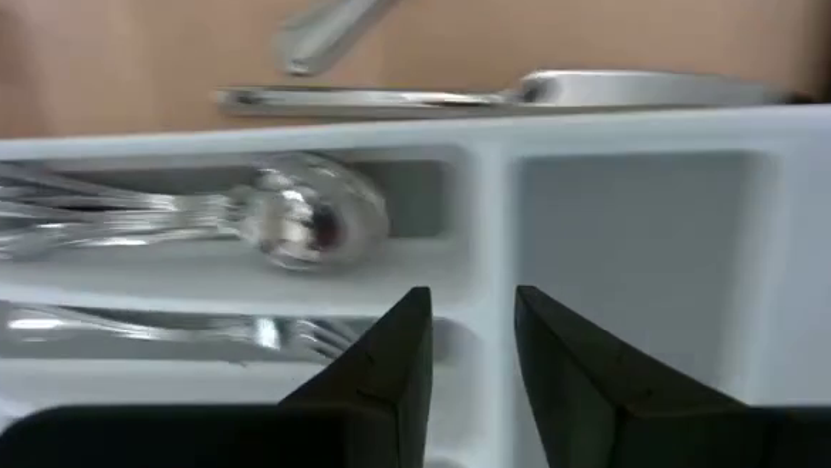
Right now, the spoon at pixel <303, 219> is 7.4 cm from the gripper tips.
